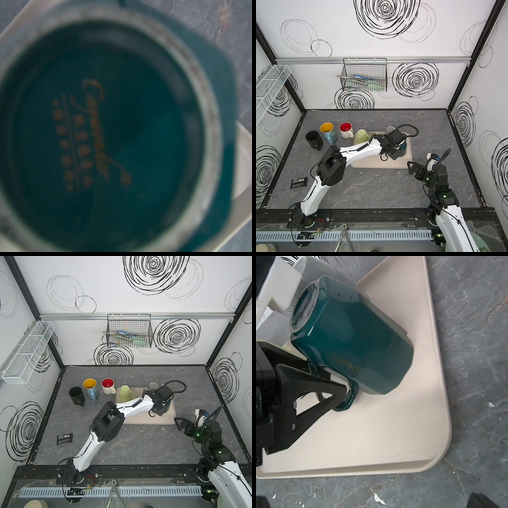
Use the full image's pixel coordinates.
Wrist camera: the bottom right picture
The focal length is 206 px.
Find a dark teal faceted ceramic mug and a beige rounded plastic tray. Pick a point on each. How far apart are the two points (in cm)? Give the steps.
Dark teal faceted ceramic mug: pixel (354, 344), depth: about 18.6 cm
Beige rounded plastic tray: pixel (398, 434), depth: about 21.0 cm
Gap in the image plane: about 9.1 cm
Depth gap = 21.0 - 18.6 = 2.4 cm
Total distance = sqrt(gap in the image plane^2 + depth gap^2) = sqrt(9.1^2 + 2.4^2) = 9.4 cm
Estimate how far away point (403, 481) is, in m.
0.194
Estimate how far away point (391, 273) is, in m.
0.295
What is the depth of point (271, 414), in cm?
15.5
